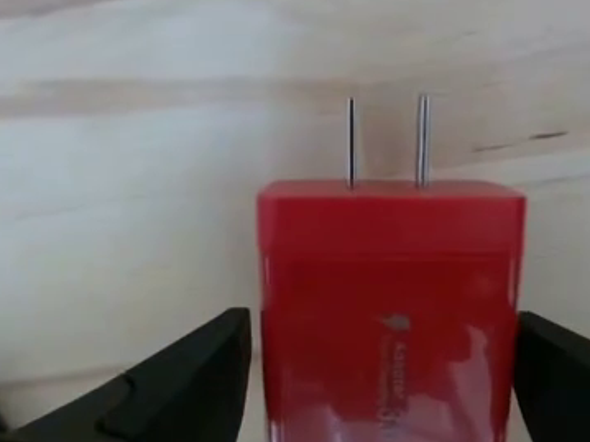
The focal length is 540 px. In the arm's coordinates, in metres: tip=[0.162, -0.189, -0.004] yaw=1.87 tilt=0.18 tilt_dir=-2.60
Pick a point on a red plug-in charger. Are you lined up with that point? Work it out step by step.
Red plug-in charger: pixel (390, 253)
Where the gripper would land: (382, 330)
Offset right in the image: about 0.000 m
Offset up in the image: about 0.019 m
Image right, in the arm's axes = (cos(yaw), sin(yaw)) = (cos(1.87), sin(1.87)) = (-0.295, 0.956)
Image up, in the arm's axes = (-sin(yaw), cos(yaw)) = (-0.956, -0.295)
Move = offset right * image right + offset up * image up = 0.000 * (-0.295, 0.956) + 0.019 * (-0.956, -0.295) = (-0.018, -0.006) m
New position = tip + move = (0.162, -0.189) + (-0.018, -0.006) = (0.144, -0.195) m
Length of the move = sqrt((-0.018)^2 + (-0.006)^2) = 0.019 m
Lined up (within 0.02 m)? 0.019 < 0.02, so yes
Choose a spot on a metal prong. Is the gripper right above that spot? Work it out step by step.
Metal prong: pixel (423, 97)
Where the gripper would land: (382, 330)
Offset right in the image: about 0.008 m
Offset up in the image: about 0.047 m
Image right, in the arm's axes = (cos(yaw), sin(yaw)) = (cos(1.87), sin(1.87)) = (-0.295, 0.956)
Image up, in the arm's axes = (-sin(yaw), cos(yaw)) = (-0.956, -0.295)
Move = offset right * image right + offset up * image up = 0.008 * (-0.295, 0.956) + 0.047 * (-0.956, -0.295) = (-0.047, -0.006) m
New position = tip + move = (0.162, -0.189) + (-0.047, -0.006) = (0.115, -0.195) m
Length of the move = sqrt((-0.047)^2 + (-0.006)^2) = 0.047 m
Lined up (within 0.02 m)? 0.047 >= 0.02, so no
